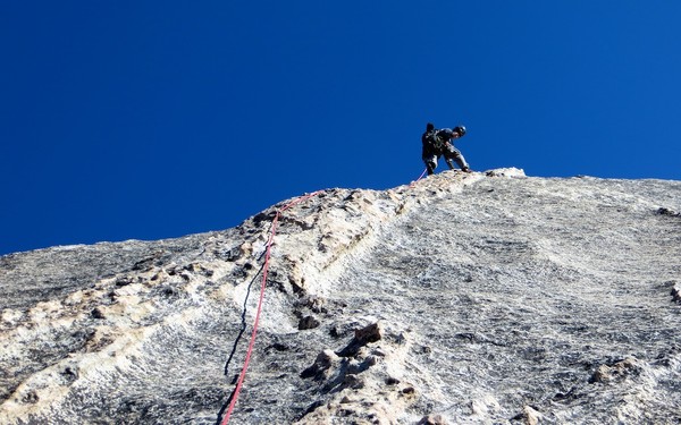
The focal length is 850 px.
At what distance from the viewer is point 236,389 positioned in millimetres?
8102

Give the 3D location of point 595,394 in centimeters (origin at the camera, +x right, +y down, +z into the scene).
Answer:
(240, 172, 799)

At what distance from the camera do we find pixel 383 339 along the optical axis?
9.02 meters

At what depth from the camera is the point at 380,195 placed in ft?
55.1

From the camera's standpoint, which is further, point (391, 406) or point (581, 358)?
point (581, 358)

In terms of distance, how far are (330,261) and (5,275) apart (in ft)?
21.3

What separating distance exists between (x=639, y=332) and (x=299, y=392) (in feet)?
13.9

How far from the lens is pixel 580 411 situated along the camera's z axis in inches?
303

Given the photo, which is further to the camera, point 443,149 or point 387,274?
point 443,149

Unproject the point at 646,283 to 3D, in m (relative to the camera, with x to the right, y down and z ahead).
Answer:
(4.54, 1.06, 12.59)

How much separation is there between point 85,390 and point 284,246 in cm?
502

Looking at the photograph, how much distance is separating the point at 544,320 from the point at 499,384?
2171 millimetres

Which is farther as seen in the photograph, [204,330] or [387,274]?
[387,274]

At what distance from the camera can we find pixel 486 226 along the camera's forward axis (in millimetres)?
16141

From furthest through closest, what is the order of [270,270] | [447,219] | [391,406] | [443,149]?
[443,149]
[447,219]
[270,270]
[391,406]

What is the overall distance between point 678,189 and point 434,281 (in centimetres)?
1234

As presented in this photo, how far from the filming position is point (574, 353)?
9156 mm

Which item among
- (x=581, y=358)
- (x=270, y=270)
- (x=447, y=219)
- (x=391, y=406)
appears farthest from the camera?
(x=447, y=219)

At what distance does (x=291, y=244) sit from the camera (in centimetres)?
1306

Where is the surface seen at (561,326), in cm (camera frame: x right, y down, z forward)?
(264, 137, 1015)

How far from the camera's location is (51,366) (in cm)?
855

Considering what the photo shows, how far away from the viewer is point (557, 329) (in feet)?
33.0

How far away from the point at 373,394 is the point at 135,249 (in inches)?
398
